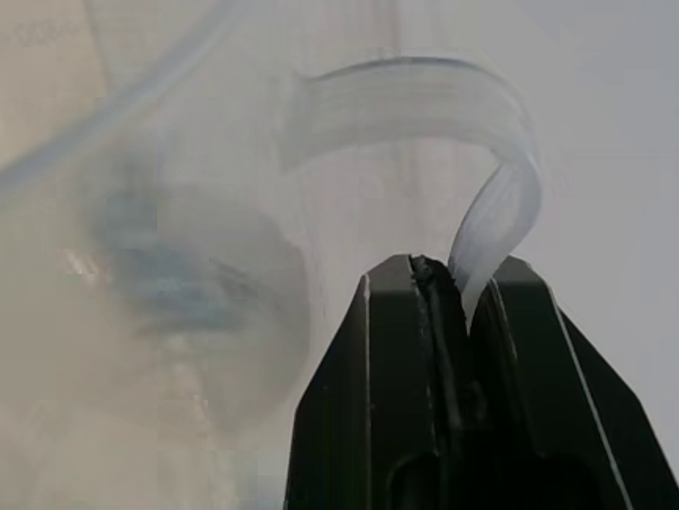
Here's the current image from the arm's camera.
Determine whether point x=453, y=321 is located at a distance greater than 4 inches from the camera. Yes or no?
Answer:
no
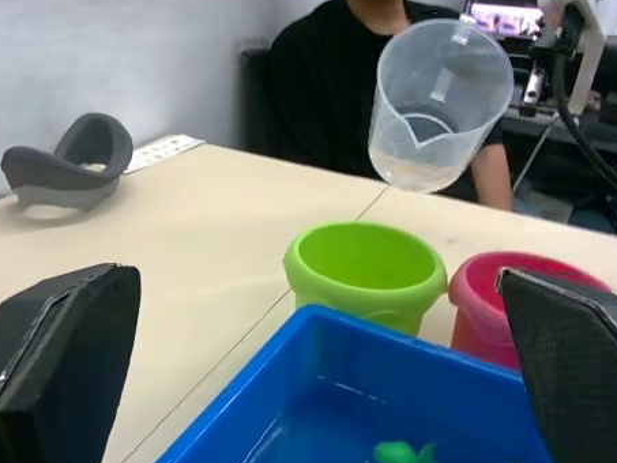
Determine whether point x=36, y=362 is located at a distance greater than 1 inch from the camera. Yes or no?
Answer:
yes
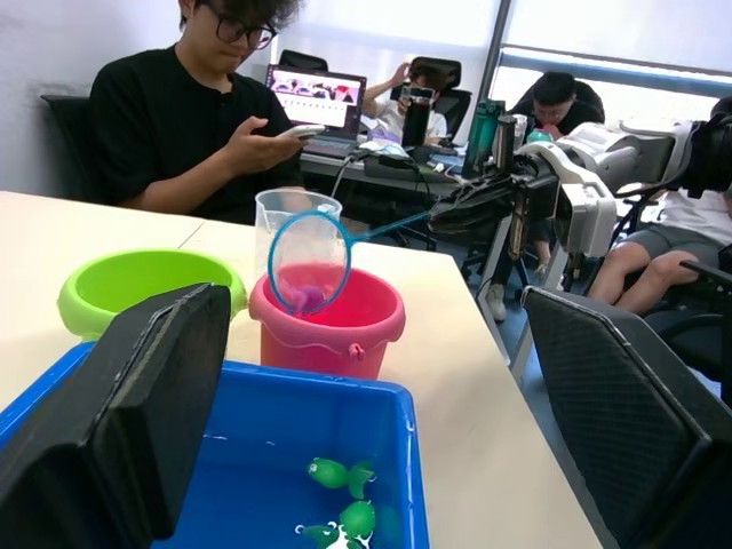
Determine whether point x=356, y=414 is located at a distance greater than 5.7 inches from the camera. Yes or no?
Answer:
yes
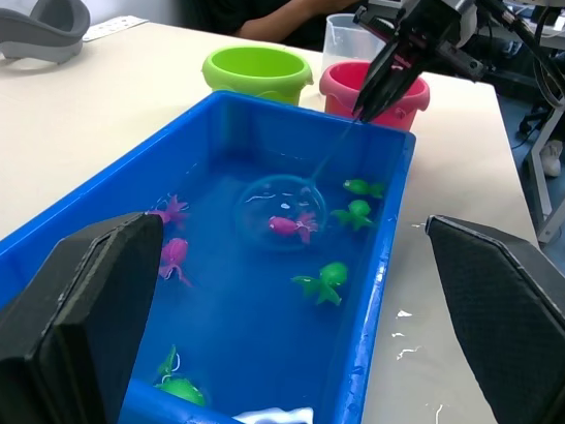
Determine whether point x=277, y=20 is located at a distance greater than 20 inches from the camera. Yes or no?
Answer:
yes
